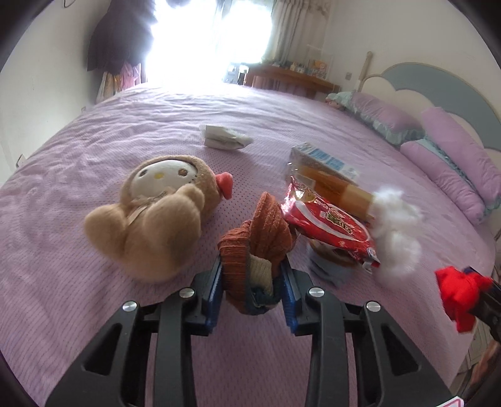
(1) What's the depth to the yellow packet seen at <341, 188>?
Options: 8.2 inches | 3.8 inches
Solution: 8.2 inches
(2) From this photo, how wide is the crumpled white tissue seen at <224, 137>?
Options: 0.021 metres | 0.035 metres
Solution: 0.035 metres
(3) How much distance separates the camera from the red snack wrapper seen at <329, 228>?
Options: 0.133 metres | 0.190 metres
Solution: 0.133 metres
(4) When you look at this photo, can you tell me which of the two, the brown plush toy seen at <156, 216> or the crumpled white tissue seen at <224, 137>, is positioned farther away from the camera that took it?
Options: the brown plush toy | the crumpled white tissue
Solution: the crumpled white tissue
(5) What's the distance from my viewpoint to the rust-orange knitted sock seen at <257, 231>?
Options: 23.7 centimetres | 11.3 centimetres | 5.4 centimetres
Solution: 11.3 centimetres
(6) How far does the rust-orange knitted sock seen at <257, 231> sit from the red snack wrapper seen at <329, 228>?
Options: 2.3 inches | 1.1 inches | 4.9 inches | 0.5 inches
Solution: 2.3 inches
